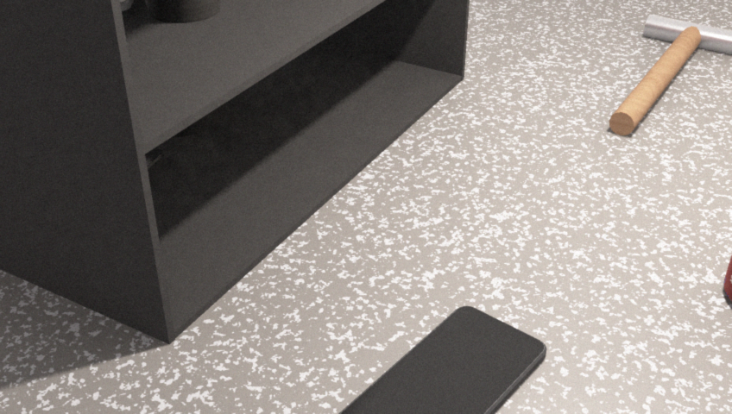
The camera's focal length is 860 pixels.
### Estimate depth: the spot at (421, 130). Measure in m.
0.852 m

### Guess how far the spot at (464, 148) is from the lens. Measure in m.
0.822 m

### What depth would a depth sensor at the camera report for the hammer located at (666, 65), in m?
0.923 m

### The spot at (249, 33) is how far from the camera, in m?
0.658 m

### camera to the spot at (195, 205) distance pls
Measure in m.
0.729 m

